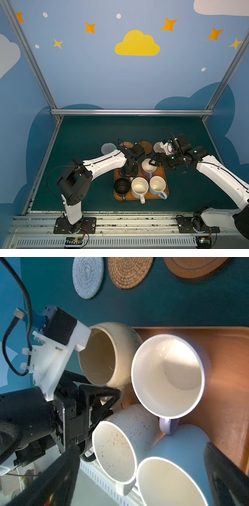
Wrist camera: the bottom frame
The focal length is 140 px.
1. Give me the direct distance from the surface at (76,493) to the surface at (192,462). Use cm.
53.9 cm
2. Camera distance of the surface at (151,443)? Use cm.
21.6 cm
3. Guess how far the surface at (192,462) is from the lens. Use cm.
14.8 cm
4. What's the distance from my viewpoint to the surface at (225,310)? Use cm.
16.9 cm
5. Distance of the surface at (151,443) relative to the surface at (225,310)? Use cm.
20.6 cm
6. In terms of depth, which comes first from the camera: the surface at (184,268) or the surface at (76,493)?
the surface at (184,268)
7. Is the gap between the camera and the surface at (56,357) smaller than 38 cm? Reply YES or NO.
YES
